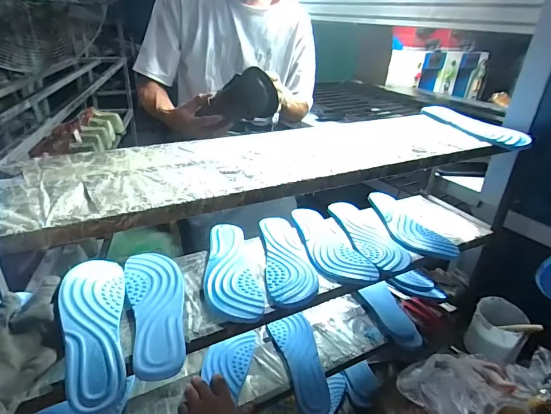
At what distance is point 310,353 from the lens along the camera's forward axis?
0.694m

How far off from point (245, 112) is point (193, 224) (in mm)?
348

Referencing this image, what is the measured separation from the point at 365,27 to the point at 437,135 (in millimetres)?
1500

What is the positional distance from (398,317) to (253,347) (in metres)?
0.318

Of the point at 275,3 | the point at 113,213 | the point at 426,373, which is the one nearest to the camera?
the point at 113,213

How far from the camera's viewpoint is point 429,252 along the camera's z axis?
681 mm

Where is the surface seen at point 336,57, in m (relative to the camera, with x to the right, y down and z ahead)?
(0.346, -0.846, 2.061)

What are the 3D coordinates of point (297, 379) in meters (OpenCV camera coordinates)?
(0.039, 0.306, 0.644)

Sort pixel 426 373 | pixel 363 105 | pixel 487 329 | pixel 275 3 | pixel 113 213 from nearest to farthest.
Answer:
pixel 113 213, pixel 426 373, pixel 487 329, pixel 275 3, pixel 363 105

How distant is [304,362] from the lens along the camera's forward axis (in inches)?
26.46

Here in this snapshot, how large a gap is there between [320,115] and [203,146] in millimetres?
851

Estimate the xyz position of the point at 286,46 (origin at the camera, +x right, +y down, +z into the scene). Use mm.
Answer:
(33, -467, 1061)

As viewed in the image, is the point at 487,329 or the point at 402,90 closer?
the point at 487,329

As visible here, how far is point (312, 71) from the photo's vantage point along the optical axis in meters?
1.117

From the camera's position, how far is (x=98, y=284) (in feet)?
1.773

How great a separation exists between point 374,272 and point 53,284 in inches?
19.40

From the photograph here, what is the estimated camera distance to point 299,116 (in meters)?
1.163

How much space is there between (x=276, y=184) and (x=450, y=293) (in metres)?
0.608

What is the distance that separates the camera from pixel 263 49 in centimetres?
104.7

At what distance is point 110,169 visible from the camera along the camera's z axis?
452 millimetres

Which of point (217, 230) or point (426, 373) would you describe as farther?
point (217, 230)

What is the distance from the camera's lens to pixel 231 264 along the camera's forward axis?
624 millimetres

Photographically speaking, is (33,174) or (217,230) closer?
(33,174)
